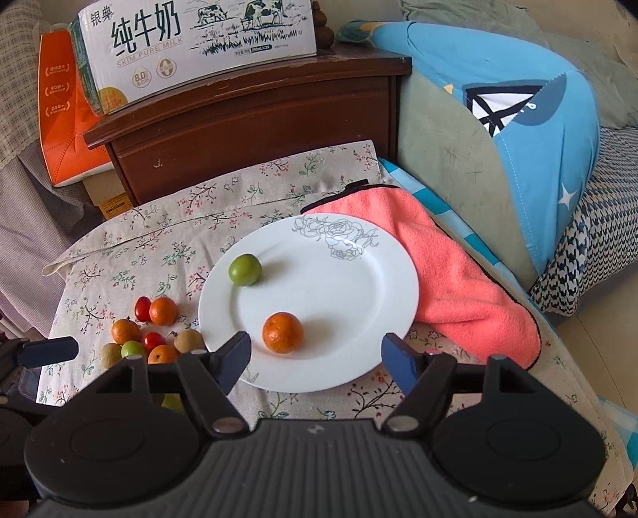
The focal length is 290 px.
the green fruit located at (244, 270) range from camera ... 27.6 cm
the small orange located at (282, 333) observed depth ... 21.5 cm
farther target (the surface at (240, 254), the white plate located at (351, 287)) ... the surface at (240, 254)
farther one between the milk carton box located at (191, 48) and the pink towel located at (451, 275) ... the milk carton box
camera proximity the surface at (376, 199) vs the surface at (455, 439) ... the surface at (455, 439)
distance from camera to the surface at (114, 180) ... 47.4 cm
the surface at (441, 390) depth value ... 6.8 cm
